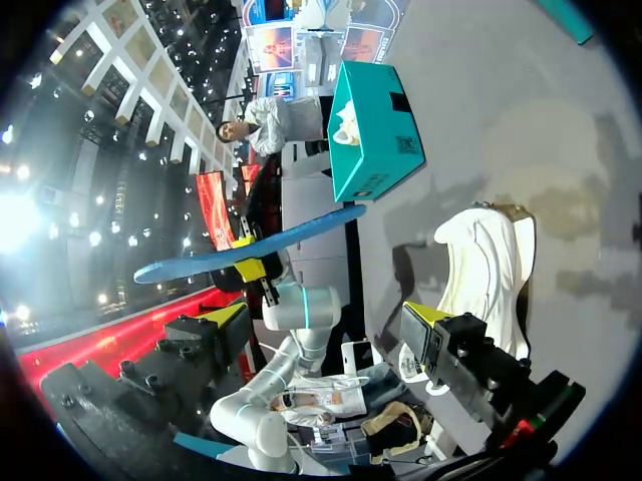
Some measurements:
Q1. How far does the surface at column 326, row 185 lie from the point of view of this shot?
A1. 279.6 cm.

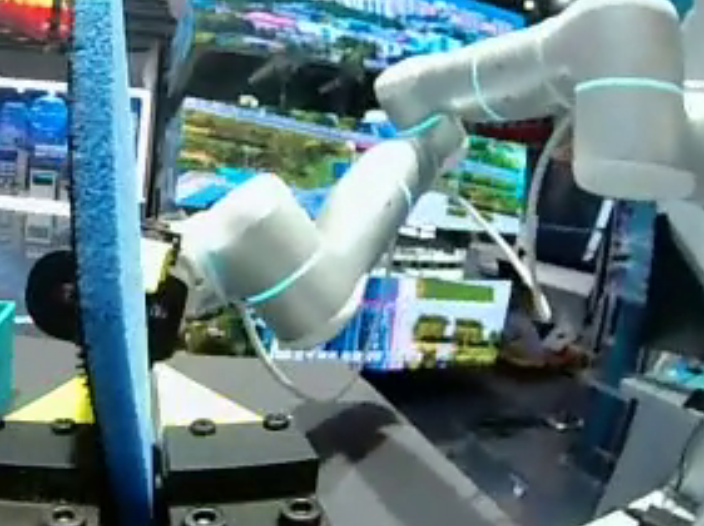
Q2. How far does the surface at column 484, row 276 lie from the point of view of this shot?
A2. 310.4 cm.

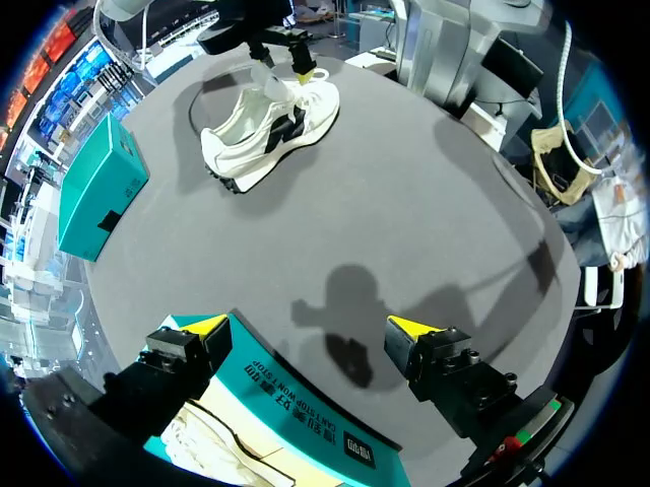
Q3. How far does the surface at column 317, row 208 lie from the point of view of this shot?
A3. 33.2 cm.

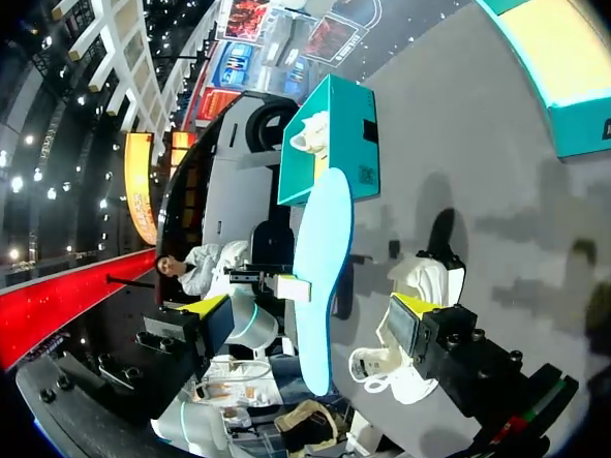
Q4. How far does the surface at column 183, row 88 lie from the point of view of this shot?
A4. 533.0 cm.

